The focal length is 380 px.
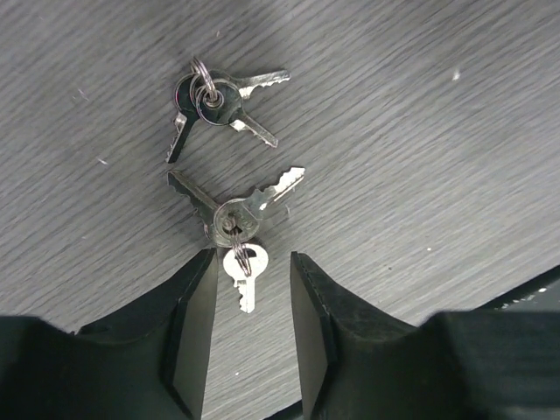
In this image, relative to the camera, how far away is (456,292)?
19.8cm

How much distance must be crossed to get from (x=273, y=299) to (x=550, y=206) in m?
0.135

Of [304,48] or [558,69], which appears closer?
[304,48]

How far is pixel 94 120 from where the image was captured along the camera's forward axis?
119mm

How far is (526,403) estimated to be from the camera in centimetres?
3.1

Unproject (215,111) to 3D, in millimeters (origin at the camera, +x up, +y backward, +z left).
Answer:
(32, -122, 21)

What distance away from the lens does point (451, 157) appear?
0.155 metres

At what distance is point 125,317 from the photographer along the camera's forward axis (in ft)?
0.255

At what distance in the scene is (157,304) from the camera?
0.282ft

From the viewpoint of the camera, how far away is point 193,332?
98 millimetres

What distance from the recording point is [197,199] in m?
0.139

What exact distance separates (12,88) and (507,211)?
0.653 feet

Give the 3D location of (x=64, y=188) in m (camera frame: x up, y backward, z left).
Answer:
(0.008, -0.128, 0.076)

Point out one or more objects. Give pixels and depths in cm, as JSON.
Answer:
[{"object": "key", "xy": [246, 278], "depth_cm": 16.4}]

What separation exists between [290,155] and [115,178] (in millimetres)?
63

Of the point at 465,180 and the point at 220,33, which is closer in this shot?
the point at 220,33

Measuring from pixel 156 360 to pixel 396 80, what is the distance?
0.117 metres

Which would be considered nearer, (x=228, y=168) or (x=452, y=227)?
(x=228, y=168)
